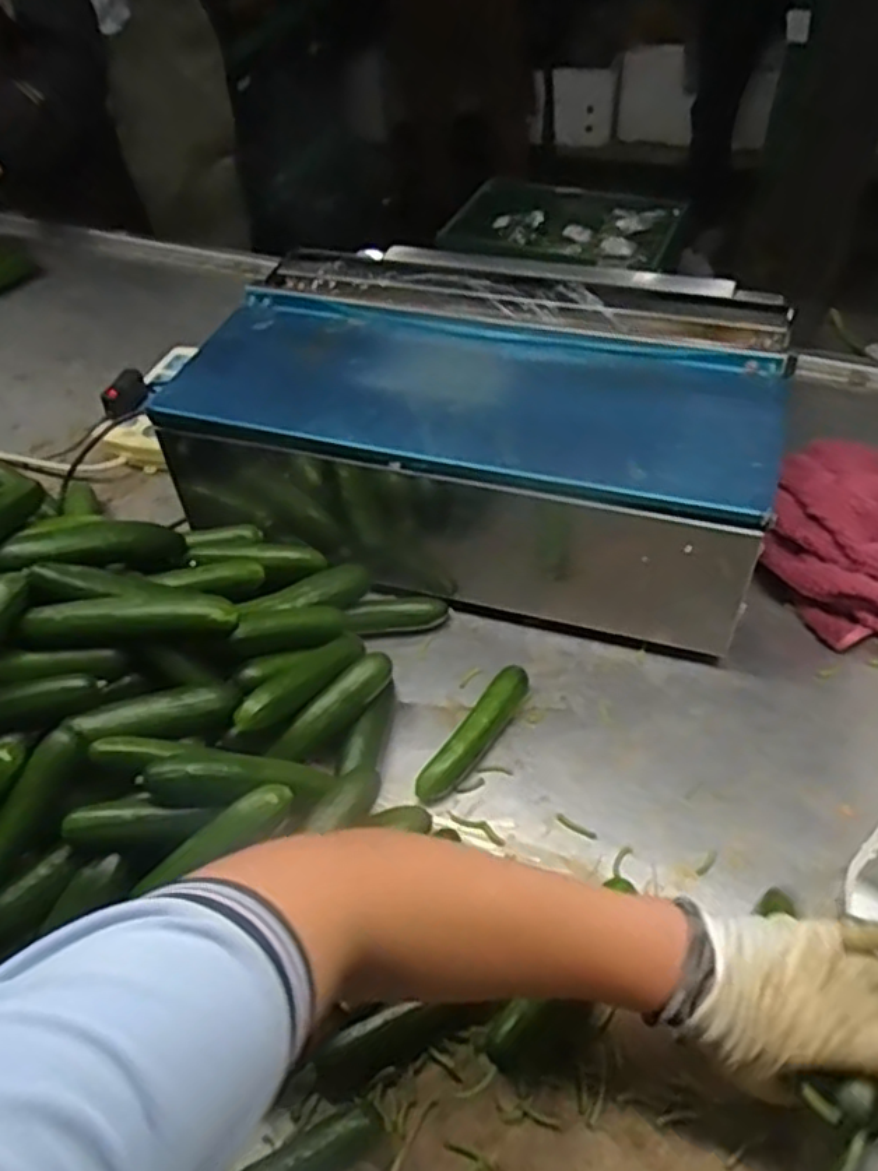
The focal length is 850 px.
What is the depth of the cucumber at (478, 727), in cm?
65.7
